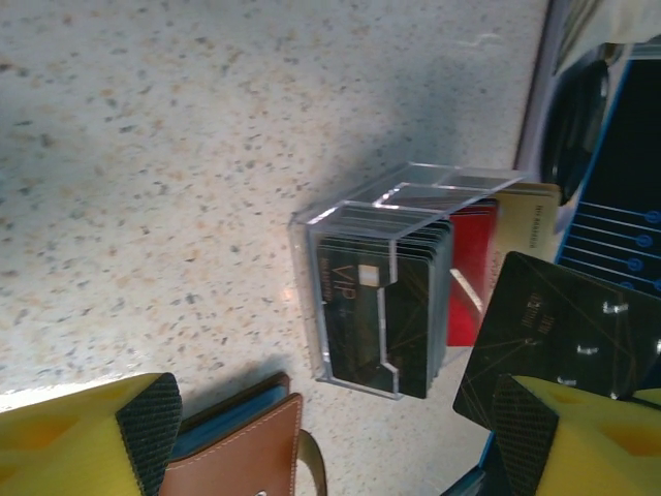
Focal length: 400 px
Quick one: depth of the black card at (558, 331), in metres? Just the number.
0.150
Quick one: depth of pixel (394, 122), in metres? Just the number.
0.220
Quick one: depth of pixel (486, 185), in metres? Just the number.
0.202
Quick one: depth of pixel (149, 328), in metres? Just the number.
0.149
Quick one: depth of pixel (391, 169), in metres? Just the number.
0.232
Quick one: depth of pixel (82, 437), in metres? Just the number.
0.062
